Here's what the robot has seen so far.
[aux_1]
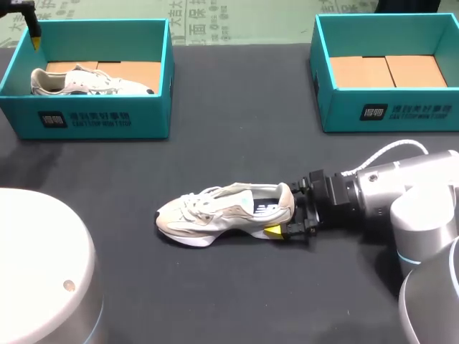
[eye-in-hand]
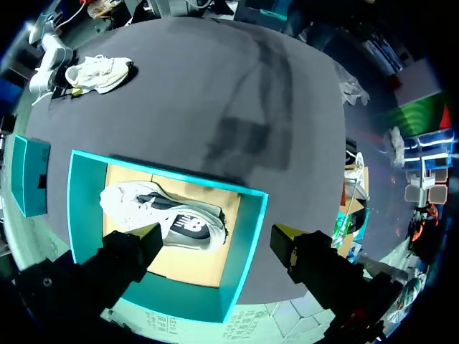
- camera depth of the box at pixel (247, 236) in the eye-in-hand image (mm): 239
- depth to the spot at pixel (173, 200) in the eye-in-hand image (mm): 282
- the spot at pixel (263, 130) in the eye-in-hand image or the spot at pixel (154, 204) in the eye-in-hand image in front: spot at pixel (154, 204) in the eye-in-hand image
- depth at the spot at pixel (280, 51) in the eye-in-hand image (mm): 373
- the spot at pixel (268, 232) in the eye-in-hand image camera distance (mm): 353
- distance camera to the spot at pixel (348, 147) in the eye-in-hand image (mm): 786
